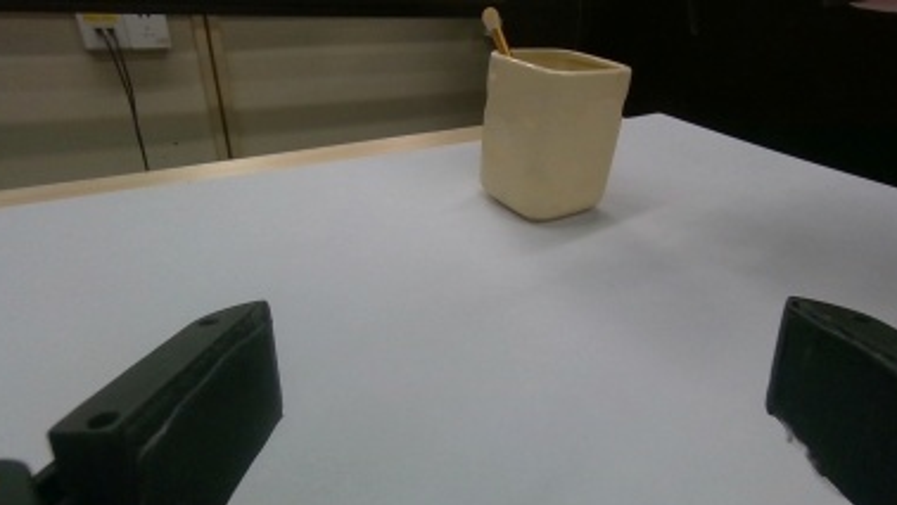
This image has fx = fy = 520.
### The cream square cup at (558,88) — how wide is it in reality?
approx. 9.6cm

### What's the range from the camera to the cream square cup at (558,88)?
approx. 33.4cm

